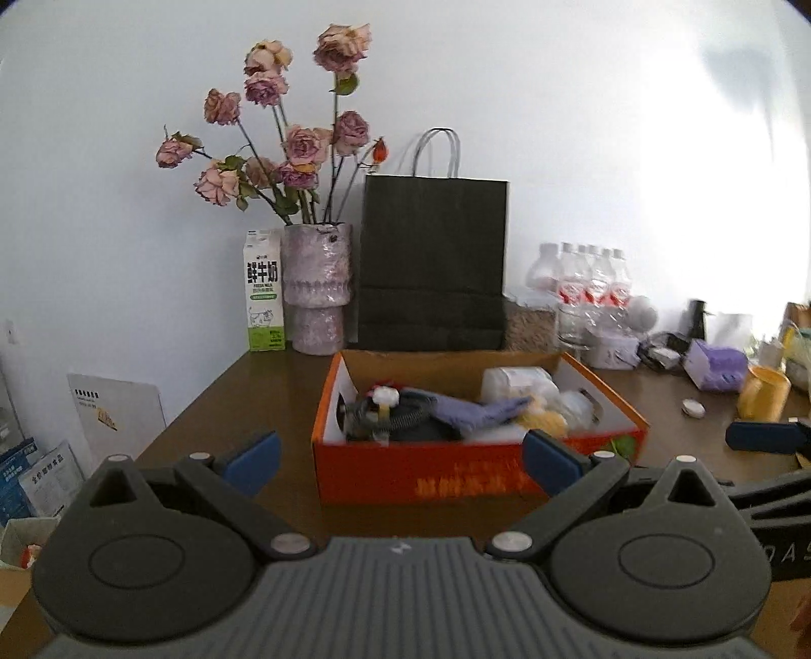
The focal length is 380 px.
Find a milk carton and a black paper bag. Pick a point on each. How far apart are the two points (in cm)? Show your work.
Milk carton: at (265, 299), depth ≈ 67.5 cm
Black paper bag: at (434, 264), depth ≈ 64.0 cm
Difference across the image ≈ 31.6 cm
Depth difference = 67.5 − 64.0 = 3.5 cm
Straight-line distance = √(difference across the image² + depth difference²) = √(31.6² + 3.5²) = 31.8 cm
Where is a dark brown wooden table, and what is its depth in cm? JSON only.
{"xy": [244, 406], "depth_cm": 49.1}
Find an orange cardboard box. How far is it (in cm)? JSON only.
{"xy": [456, 472], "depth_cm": 31.0}
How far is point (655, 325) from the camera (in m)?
0.700
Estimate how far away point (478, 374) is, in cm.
52.5
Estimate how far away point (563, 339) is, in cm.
66.4
